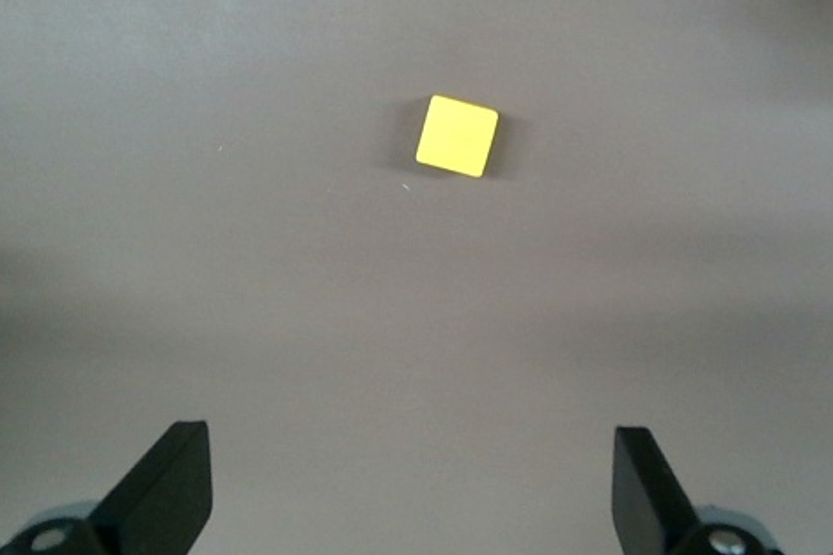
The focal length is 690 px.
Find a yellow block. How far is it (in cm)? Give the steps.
Pixel: (456, 137)
Opposite edges: (424, 127), (490, 145)
Size in pixels = √((490 - 424)² + (145 - 127)²) = 68 px
True size ≈ 4.9 cm
Depth = focal length · true size / size in pixels = 690 · 4.9 / 68 = 49.7 cm
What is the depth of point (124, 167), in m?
0.547
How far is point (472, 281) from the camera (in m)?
0.564
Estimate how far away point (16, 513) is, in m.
0.596
